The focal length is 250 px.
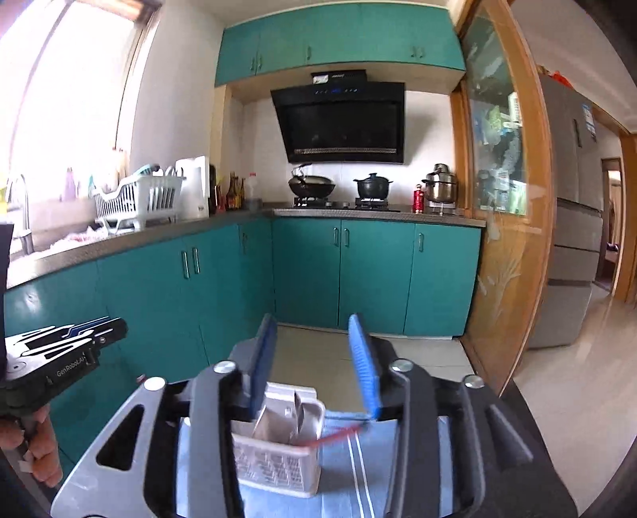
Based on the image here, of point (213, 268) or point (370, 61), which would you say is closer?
point (213, 268)

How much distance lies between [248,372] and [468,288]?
1568mm

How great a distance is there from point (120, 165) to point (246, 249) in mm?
857

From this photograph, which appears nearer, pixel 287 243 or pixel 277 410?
pixel 277 410

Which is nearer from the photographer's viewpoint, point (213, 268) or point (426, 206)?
point (213, 268)

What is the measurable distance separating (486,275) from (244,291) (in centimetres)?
135.7

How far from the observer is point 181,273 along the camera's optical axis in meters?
0.771

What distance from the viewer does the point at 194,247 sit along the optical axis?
83.4 centimetres

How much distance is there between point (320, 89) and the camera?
4.446 ft

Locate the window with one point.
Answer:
[60, 120]

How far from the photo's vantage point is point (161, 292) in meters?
0.672

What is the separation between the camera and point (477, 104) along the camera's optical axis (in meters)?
1.092

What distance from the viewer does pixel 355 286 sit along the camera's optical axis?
1.465 meters

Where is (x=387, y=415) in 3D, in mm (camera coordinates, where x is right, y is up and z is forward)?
(23, -50, 64)

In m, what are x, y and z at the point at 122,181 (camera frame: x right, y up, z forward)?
(-0.663, 0.264, 0.613)

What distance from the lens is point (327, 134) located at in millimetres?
1619

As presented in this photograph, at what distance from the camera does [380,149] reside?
1.629 m

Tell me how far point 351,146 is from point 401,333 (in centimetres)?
135.7
